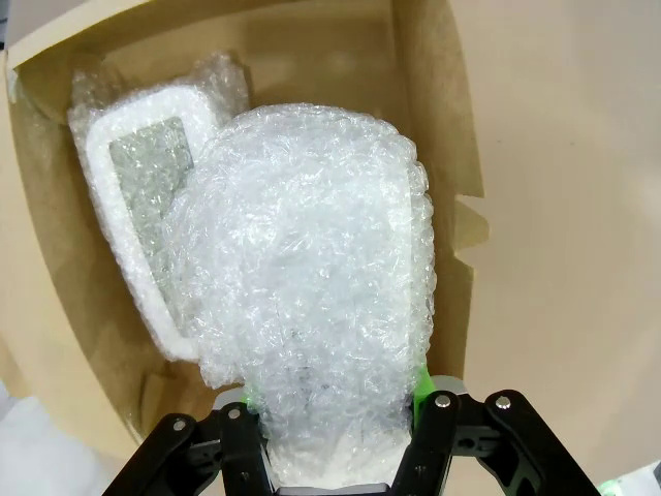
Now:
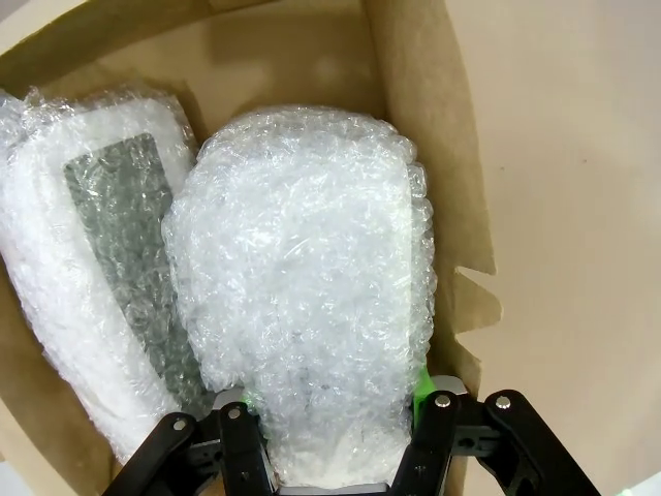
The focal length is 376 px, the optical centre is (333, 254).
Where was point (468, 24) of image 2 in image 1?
[475, 27]
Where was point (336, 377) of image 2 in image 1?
moved
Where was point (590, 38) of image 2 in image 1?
[578, 44]
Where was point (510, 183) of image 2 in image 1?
[504, 157]
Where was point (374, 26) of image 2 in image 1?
[401, 24]
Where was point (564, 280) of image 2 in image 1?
[550, 247]
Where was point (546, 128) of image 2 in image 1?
[536, 115]
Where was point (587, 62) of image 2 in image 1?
[574, 63]
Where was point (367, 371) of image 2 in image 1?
moved
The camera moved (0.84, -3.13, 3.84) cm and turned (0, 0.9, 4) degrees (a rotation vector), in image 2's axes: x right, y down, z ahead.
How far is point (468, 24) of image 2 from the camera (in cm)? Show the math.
Match in image 1: (475, 27)
Lens distortion: too large to triangulate
Depth by eye ~ 14.5 cm
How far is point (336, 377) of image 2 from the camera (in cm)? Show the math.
Match in image 1: it moved, so can't triangulate
Depth by eye ~ 10.2 cm
